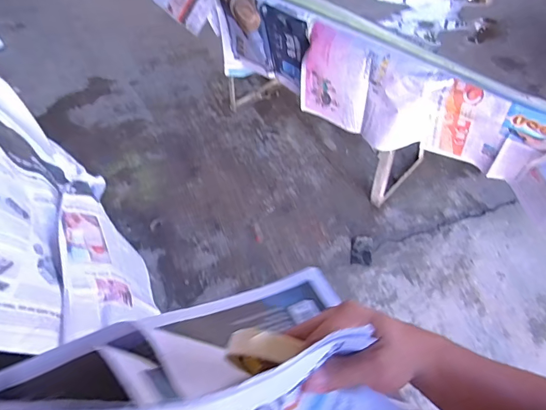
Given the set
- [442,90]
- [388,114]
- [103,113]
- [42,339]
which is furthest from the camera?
[103,113]

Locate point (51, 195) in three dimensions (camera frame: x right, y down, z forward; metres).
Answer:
(-0.493, -0.028, 0.983)

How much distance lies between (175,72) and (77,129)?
692 millimetres

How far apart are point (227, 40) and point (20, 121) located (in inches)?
37.87

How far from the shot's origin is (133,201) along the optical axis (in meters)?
1.84

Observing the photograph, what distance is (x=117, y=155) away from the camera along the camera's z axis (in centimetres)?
201.0

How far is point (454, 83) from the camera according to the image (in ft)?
3.53

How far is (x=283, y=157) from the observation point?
75.80 inches

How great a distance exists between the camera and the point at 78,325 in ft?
2.84

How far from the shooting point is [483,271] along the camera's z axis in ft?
5.11

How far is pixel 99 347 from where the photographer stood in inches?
15.78

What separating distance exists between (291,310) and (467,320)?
1.23 metres

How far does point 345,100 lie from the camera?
4.561 feet

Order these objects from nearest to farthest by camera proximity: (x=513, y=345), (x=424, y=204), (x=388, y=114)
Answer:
(x=388, y=114) → (x=513, y=345) → (x=424, y=204)

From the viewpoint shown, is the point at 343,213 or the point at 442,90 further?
the point at 343,213

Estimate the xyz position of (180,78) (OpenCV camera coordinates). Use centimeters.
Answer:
(-56.2, -78.7, 245.0)

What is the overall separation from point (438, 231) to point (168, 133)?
1.41 m

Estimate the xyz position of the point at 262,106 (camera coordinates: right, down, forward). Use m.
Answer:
(-0.051, -0.553, 2.163)

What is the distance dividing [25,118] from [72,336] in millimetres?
563

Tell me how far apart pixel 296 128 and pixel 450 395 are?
5.861ft

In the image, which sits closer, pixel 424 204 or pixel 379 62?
pixel 379 62

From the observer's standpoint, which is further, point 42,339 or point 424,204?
point 424,204

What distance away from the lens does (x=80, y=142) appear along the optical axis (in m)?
2.06
